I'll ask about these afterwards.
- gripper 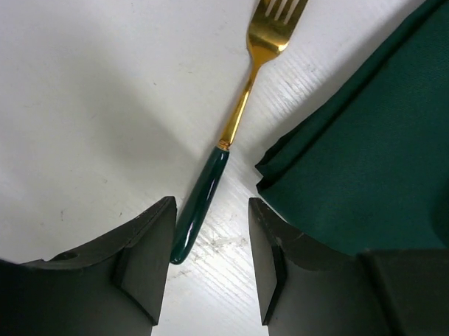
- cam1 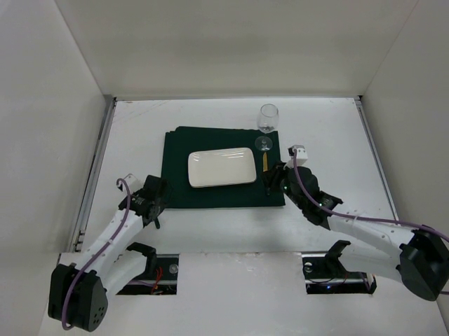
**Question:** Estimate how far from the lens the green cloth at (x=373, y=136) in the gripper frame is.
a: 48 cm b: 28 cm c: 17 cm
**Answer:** c: 17 cm

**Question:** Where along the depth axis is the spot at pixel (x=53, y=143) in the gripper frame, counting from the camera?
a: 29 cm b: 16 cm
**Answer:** b: 16 cm

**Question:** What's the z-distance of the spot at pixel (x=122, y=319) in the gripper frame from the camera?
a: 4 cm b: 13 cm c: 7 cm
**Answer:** c: 7 cm

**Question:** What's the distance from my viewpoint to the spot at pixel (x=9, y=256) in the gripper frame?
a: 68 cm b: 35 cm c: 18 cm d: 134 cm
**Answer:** c: 18 cm

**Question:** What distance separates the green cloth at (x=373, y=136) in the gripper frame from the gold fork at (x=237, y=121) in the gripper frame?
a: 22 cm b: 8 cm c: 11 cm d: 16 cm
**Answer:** b: 8 cm

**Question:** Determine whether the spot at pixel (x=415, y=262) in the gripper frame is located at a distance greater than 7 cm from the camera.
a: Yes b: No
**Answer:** b: No

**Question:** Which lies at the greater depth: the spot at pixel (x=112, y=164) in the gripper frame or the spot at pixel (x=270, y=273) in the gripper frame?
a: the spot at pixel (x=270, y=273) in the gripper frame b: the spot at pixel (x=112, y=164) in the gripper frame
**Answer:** b: the spot at pixel (x=112, y=164) in the gripper frame

